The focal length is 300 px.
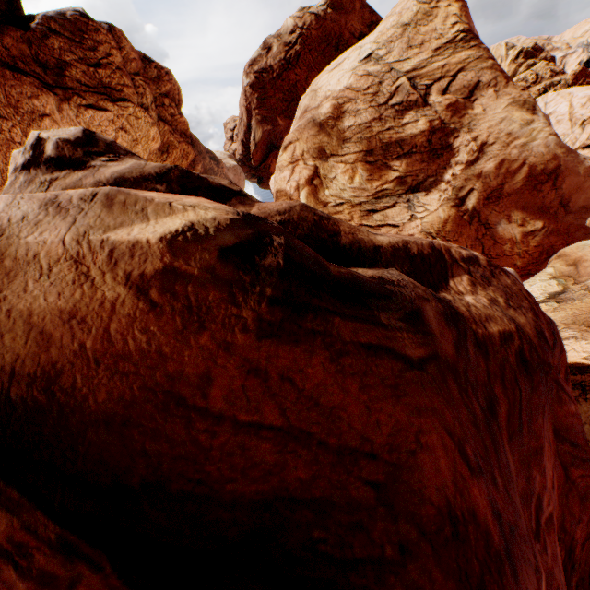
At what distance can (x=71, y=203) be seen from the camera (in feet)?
9.84

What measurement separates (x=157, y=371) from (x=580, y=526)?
10047mm

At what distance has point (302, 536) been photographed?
2.67 meters

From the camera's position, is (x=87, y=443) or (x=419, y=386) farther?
(x=419, y=386)

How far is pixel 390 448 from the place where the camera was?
9.52ft

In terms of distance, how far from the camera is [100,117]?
2180cm

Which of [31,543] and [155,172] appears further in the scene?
[155,172]

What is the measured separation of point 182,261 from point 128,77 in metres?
29.6

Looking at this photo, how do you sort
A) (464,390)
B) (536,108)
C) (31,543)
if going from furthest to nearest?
1. (536,108)
2. (464,390)
3. (31,543)

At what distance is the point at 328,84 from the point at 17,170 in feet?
93.5

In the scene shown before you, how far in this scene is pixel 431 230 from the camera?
23.6 metres

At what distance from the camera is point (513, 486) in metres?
4.59

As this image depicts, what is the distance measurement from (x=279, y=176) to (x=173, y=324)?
97.1 ft

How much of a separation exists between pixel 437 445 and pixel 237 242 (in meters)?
2.95

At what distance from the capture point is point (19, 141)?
19.0 metres

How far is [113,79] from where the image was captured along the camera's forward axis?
22.7m

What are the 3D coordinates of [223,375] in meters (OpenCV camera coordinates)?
(-0.61, 0.69, 2.51)

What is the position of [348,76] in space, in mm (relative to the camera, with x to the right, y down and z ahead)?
(4787, -19436, 26188)

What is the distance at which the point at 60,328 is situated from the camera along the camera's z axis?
250cm

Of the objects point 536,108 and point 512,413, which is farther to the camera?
point 536,108

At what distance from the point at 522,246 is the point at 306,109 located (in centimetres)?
2289

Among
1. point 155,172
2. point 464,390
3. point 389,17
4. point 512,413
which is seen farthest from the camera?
point 389,17

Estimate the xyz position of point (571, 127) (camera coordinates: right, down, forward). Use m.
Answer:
(44.16, -26.76, 47.19)
